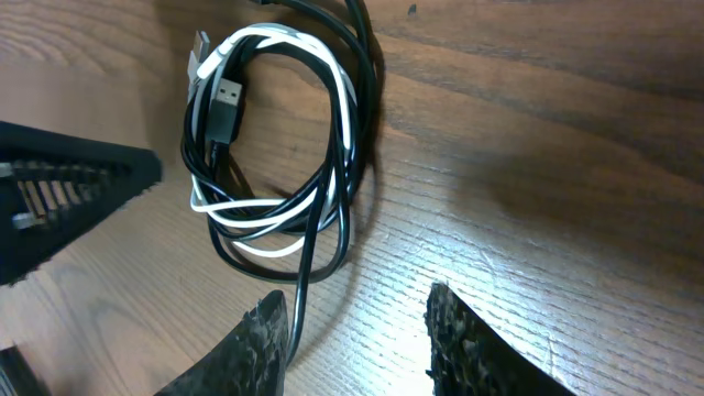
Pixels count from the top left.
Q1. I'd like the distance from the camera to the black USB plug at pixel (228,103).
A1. 19 centimetres

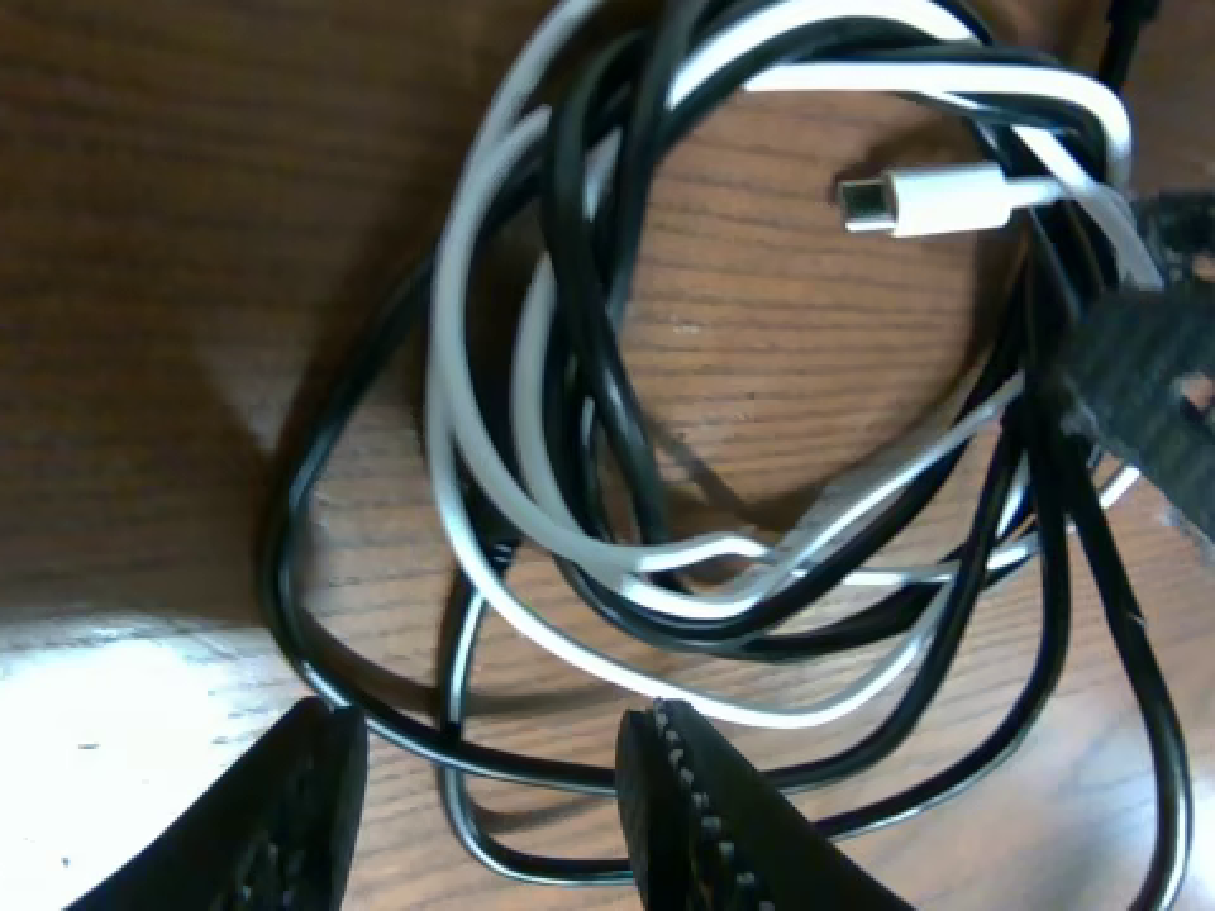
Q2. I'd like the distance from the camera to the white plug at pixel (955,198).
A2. 12 centimetres

